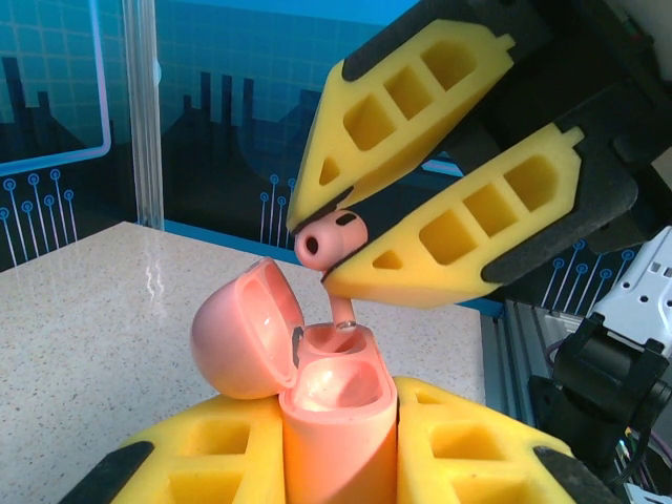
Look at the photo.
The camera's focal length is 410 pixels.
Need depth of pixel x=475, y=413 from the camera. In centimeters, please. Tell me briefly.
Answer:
The z-distance from the camera to pixel x=475, y=413 is 7 centimeters.
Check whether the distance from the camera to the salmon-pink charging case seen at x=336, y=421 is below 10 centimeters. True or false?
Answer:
True
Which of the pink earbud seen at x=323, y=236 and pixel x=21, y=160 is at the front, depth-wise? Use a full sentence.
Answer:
Checking the pink earbud seen at x=323, y=236 against pixel x=21, y=160, the one with less depth is the pink earbud seen at x=323, y=236.
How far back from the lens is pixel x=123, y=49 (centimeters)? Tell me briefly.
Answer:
In camera coordinates, pixel x=123, y=49 has a depth of 72 centimeters.
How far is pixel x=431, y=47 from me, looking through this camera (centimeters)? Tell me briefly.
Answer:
The camera sees pixel x=431, y=47 at a depth of 9 centimeters.
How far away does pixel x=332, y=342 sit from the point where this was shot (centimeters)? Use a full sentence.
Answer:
Seen from the camera, pixel x=332, y=342 lies at a depth of 10 centimeters.
